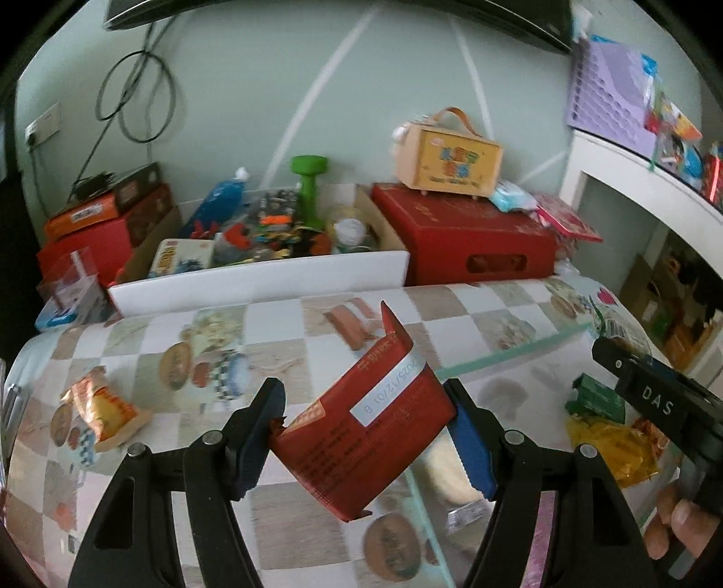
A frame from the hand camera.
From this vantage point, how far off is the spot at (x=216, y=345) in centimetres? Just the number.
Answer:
24.1
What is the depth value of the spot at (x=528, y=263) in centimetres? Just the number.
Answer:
44.8
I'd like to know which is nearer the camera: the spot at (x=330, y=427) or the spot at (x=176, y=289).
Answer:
spot at (x=330, y=427)
